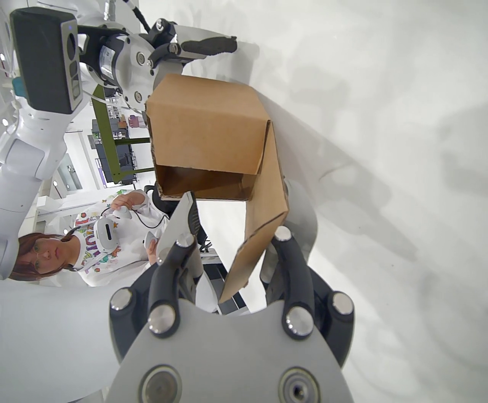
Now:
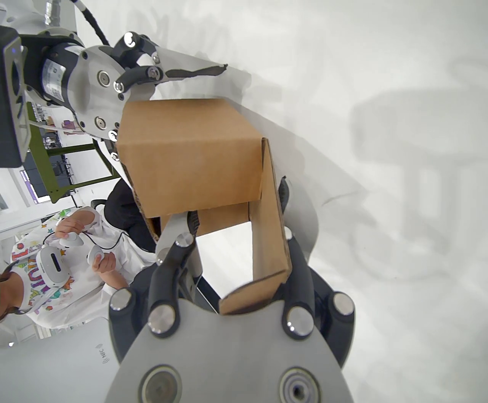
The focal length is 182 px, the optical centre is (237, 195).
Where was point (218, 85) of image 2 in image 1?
[235, 66]
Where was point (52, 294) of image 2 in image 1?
[101, 258]
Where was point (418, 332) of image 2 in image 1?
[420, 337]
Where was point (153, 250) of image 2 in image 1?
hidden
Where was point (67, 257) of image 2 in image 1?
[118, 229]
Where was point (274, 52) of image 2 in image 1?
[277, 27]
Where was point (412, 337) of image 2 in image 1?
[413, 343]
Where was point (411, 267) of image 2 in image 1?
[411, 250]
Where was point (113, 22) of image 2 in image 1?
hidden
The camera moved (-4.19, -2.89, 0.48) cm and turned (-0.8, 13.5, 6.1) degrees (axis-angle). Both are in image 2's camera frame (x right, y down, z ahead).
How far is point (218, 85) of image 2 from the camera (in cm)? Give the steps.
Match in image 1: (235, 66)
Lens distortion: too large to triangulate
Depth by eye: about 17.4 cm
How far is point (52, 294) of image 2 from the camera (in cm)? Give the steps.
Match in image 1: (101, 258)
Lens distortion: too large to triangulate
Depth by eye: about 61.8 cm
